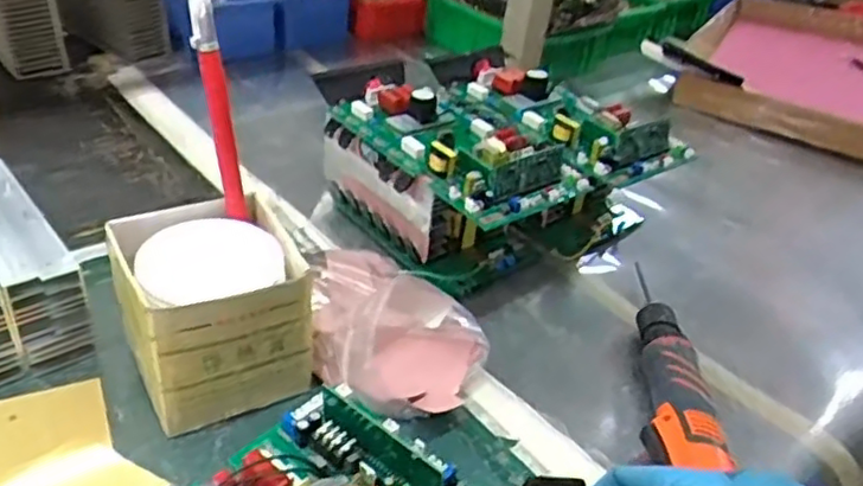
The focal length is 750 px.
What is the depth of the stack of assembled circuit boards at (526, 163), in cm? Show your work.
Opposite edges: (318, 88), (695, 152)
Actual span ~ 36.9 cm
Span in the image = sqrt((695 - 318)**2 + (152 - 88)**2) = 382 px
Distance from the camera = focal length * actual span / span in the image = 750 * 36.9 / 382 = 72.4 cm
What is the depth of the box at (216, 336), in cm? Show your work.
Opposite edges: (193, 203), (245, 413)
Actual span ~ 15.0 cm
Span in the image = sqrt((245 - 193)**2 + (413 - 203)**2) = 216 px
Distance from the camera = focal length * actual span / span in the image = 750 * 15.0 / 216 = 52.1 cm
